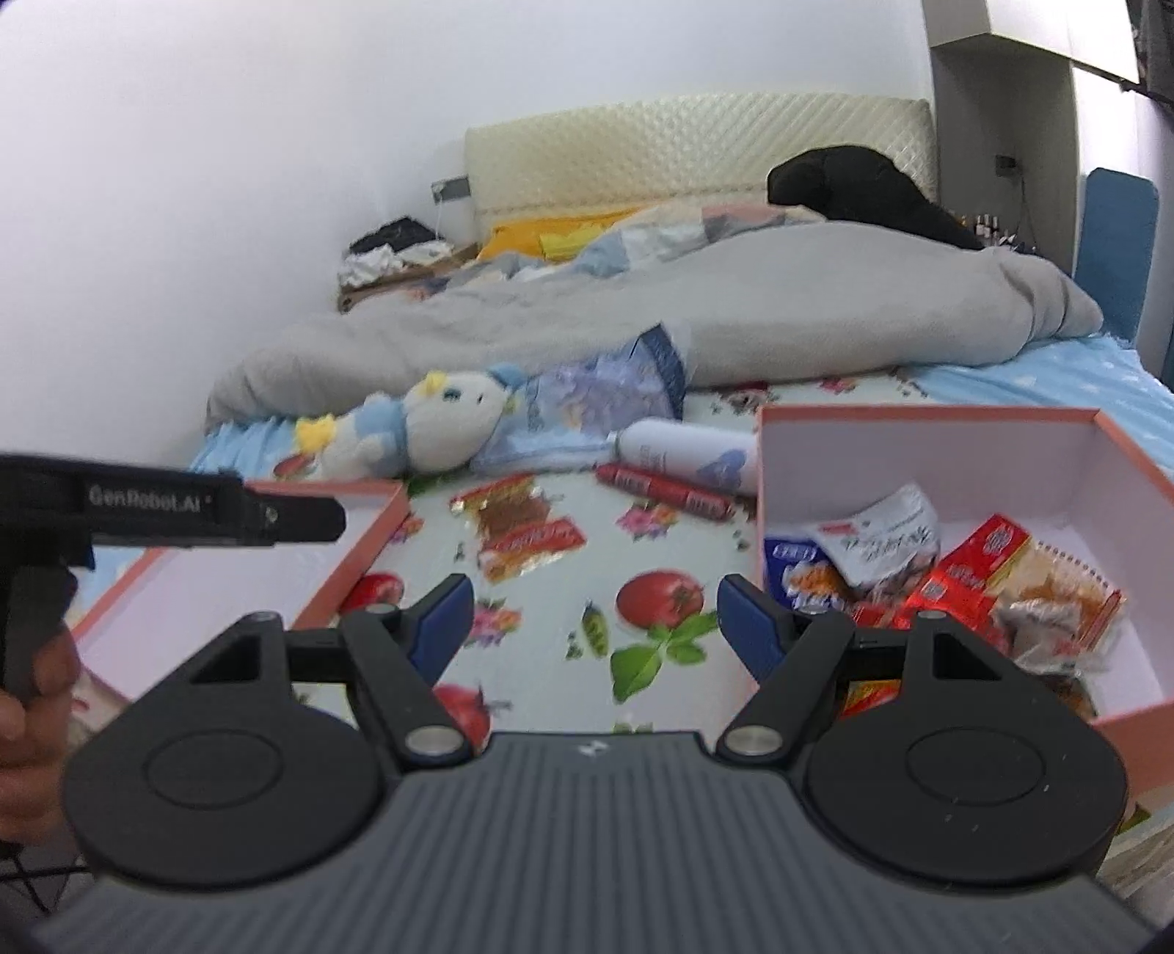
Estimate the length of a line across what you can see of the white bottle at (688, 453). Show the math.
True span ≈ 5.6 cm
Opposite edges: (684, 481), (693, 424)
Span in pixels = √((693 − 684)² + (481 − 424)²) = 58 px
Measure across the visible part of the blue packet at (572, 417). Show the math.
True span ≈ 24.8 cm
Opposite edges: (472, 458), (685, 372)
Span in pixels = √((685 − 472)² + (458 − 372)²) = 230 px
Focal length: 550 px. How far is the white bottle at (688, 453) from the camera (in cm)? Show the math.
Distance = focal length × true span / span in pixels = 550 × 5.6 / 58 = 53.1 cm
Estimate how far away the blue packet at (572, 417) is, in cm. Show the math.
Distance = focal length × true span / span in pixels = 550 × 24.8 / 230 = 59.3 cm
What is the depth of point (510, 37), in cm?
166.0
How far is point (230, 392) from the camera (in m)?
0.85
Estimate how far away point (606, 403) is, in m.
0.59
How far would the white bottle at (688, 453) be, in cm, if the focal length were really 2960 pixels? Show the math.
Distance = focal length × true span / span in pixels = 2960 × 5.6 / 58 = 285.8 cm
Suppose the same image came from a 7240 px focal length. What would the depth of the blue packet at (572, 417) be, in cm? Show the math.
Distance = focal length × true span / span in pixels = 7240 × 24.8 / 230 = 780.7 cm
